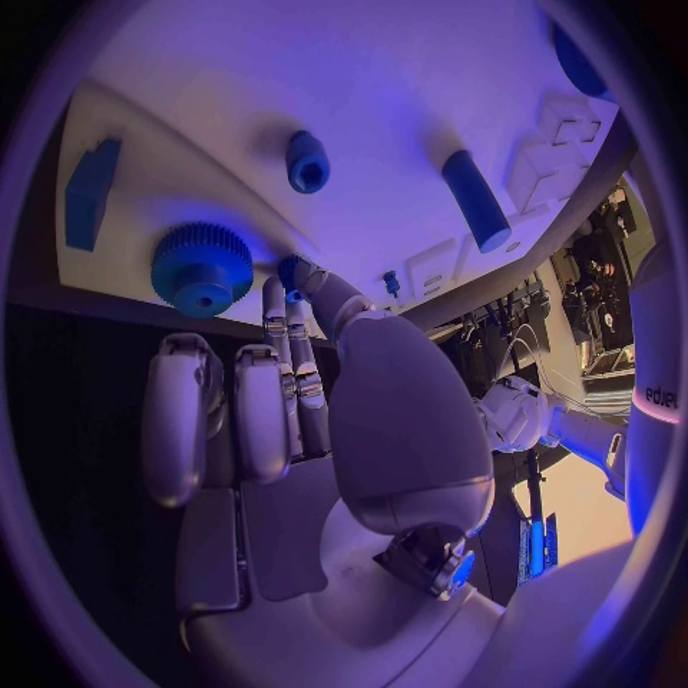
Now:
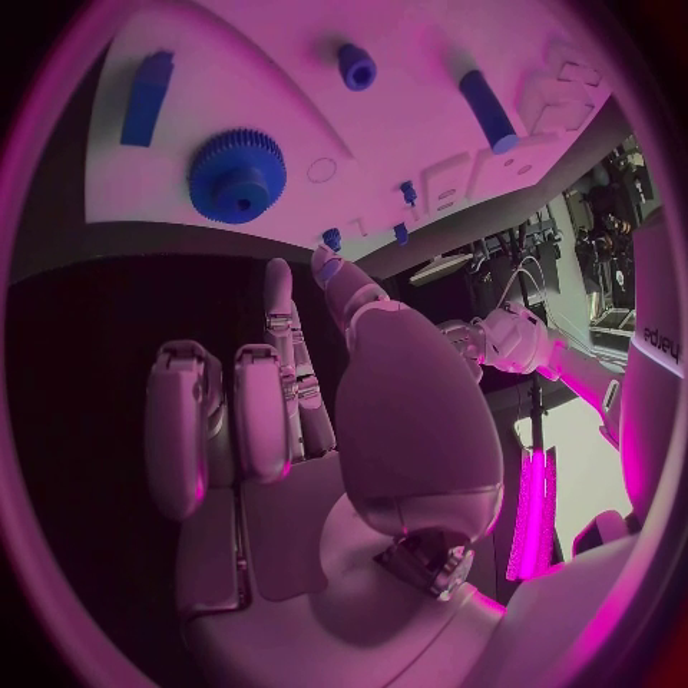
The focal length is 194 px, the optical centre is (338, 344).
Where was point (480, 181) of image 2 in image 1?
[468, 263]
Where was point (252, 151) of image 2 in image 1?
[210, 250]
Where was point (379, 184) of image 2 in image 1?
[358, 276]
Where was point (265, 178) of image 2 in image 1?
[227, 277]
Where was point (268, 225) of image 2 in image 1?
[242, 312]
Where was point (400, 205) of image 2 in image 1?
[384, 293]
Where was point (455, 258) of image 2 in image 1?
[445, 329]
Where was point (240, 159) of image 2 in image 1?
[197, 258]
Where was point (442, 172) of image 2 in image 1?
[426, 261]
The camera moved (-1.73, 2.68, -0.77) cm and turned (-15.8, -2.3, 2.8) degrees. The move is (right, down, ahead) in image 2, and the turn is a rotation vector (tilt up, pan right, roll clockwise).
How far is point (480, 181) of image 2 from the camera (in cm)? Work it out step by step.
Match in image 1: (468, 263)
Lens distortion: too large to triangulate
Estimated depth ~ 16.5 cm
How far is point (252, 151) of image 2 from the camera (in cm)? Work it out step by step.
Match in image 1: (210, 250)
Lens distortion: too large to triangulate
Estimated depth ~ 7.6 cm
